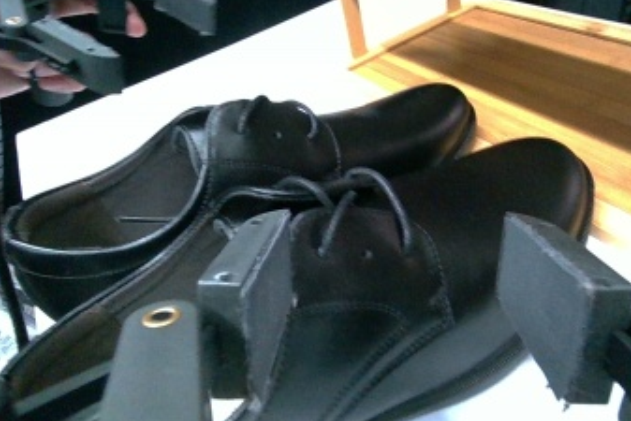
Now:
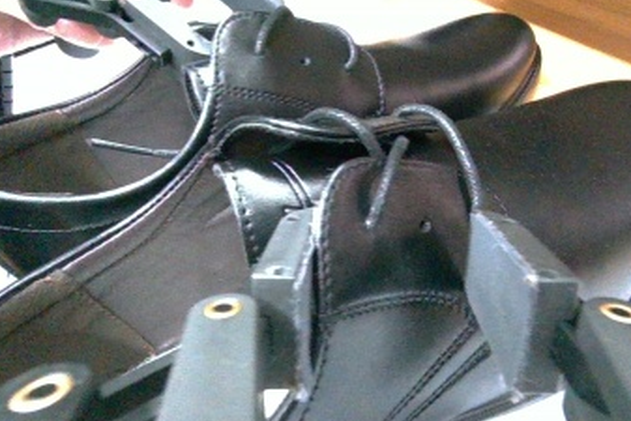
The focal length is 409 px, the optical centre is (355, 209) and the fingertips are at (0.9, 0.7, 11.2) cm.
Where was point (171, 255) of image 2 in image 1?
[180, 292]
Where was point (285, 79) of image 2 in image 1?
[262, 150]
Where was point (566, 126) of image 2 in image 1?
[485, 177]
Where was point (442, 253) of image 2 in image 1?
[382, 274]
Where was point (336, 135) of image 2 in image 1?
[299, 196]
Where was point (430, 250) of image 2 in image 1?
[371, 271]
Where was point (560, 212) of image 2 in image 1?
[477, 241]
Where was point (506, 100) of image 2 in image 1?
[446, 153]
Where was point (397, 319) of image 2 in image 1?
[343, 323]
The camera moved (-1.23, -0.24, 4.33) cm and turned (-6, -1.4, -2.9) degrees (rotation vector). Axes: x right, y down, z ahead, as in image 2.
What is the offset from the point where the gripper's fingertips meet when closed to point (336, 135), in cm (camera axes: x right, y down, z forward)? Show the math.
Same point in image 1: (299, 196)
Lens distortion: small
Without the rotation = (299, 196) rotated by (6, 1.4, 2.9) degrees = (311, 150)
Shift in x = 311 - 336 = -25 px
Pixels from centre = 311 - 355 = -44 px
Depth = (focal length × move right - pixels from centre × move ahead) / shift = (409 × (-1.23) - (-44) × 4.33) / (-25) = (-503.07 - (-190.52)) / (-25) = -312.55 / (-25) = 12.5 cm
Right of the camera = (x - centre x) × depth / focal length = (336 - 355) × 12.5 / 409 = -0.6 cm
Down from the camera = (y - centre y) × depth / focal length = (135 - 209) × 12.5 / 409 = -2.3 cm
Offset = (right, down, depth) - fingertips = (-0.6, -2.3, 12.5) - (0.9, 0.7, 11.2) = (-1.5, -3.0, 1.3) cm
Is that point where the fingertips would close? no
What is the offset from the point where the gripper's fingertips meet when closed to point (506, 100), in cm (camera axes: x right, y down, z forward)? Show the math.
Same point in image 1: (446, 153)
Lens distortion: small
Without the rotation = (446, 153) rotated by (6, 1.4, 2.9) degrees = (462, 113)
Shift in x = 462 - 506 = -44 px
Pixels from centre = 462 - 355 = 107 px
Depth = (focal length × move right - pixels from centre × move ahead) / shift = (409 × (-1.23) - 107 × 4.33) / (-44) = (-503.07 - 463.31) / (-44) = -966.38 / (-44) = 22.0 cm
Right of the camera = (x - centre x) × depth / focal length = (506 - 355) × 22.0 / 409 = 8.1 cm
Down from the camera = (y - centre y) × depth / focal length = (100 - 209) × 22.0 / 409 = -5.9 cm
Offset = (right, down, depth) - fingertips = (8.1, -5.9, 22.0) - (0.9, 0.7, 11.2) = (7.2, -6.6, 10.8) cm
Is that point where the fingertips would close? no
